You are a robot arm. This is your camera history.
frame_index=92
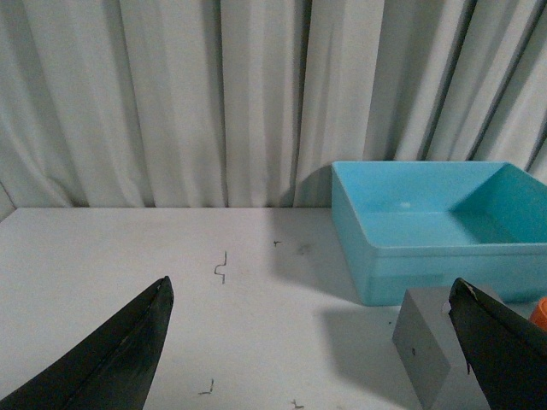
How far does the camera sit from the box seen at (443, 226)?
approximately 59.3 centimeters
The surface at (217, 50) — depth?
approximately 49.0 centimeters
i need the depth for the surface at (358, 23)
approximately 45.7 centimeters
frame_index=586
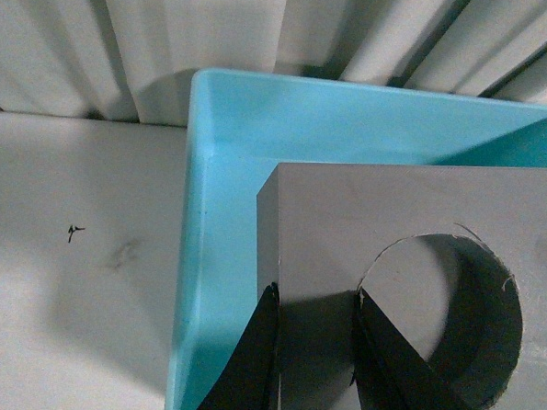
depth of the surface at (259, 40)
approximately 25.2 centimeters
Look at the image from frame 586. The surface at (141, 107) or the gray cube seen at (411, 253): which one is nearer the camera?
the gray cube seen at (411, 253)
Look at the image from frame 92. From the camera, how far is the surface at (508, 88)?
approximately 53.1 centimeters
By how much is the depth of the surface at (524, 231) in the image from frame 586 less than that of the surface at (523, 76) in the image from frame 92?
40.8 centimeters
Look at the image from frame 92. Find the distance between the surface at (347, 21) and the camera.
approximately 45.2 centimeters
